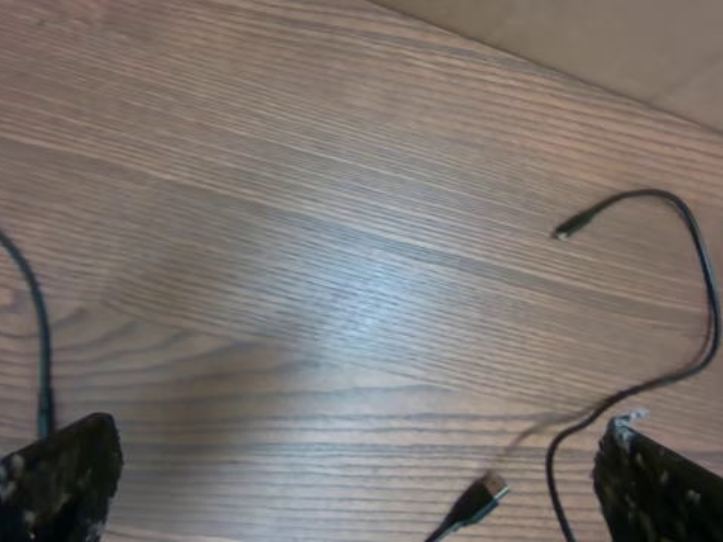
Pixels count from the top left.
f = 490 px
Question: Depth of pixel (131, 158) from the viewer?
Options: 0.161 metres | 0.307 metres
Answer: 0.307 metres

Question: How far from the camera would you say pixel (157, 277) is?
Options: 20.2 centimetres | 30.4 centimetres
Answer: 30.4 centimetres

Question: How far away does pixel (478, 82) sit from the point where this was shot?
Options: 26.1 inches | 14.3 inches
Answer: 14.3 inches

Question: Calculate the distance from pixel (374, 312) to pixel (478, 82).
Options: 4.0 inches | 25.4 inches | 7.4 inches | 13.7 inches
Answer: 7.4 inches

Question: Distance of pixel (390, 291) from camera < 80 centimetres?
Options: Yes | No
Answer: Yes

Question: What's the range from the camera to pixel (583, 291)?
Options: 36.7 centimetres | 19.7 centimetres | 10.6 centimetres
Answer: 36.7 centimetres

